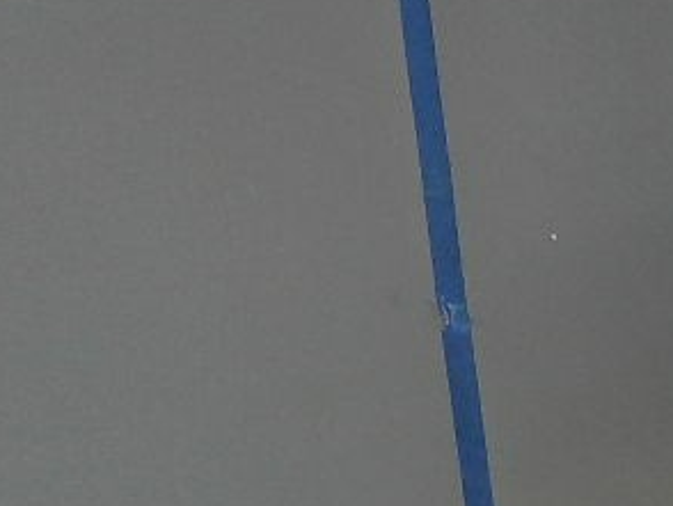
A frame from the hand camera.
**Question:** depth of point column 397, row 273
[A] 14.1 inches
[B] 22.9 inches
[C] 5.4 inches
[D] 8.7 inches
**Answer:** [A]

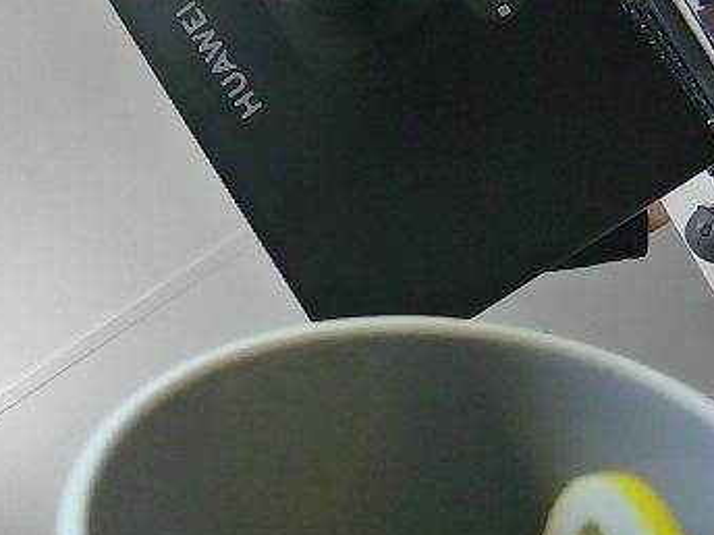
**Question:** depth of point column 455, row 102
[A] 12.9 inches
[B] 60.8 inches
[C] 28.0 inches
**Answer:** [C]

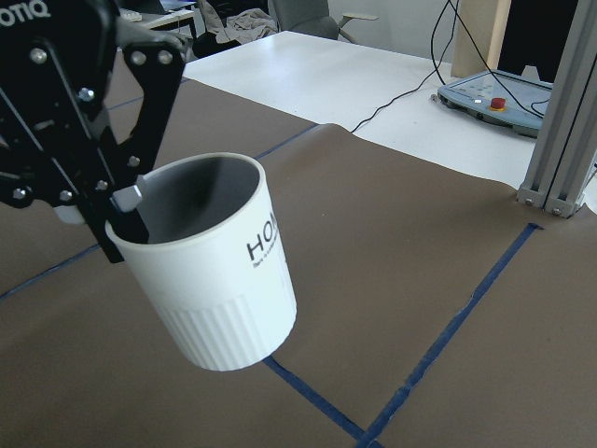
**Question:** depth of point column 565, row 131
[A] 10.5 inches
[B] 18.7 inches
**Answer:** [B]

